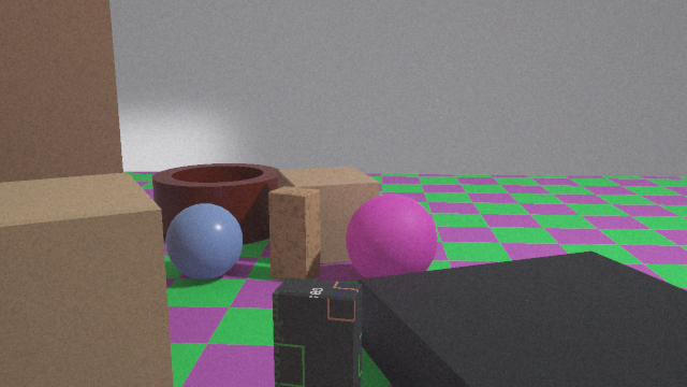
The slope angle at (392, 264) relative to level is 76°.
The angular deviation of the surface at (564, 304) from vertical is 90°.
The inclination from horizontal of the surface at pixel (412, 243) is 78°.
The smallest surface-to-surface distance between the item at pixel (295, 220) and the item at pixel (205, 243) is 0.02 m.
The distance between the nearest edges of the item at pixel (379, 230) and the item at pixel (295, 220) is 0.02 m.
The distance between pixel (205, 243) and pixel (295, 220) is 0.06 m.
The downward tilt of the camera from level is 12°.
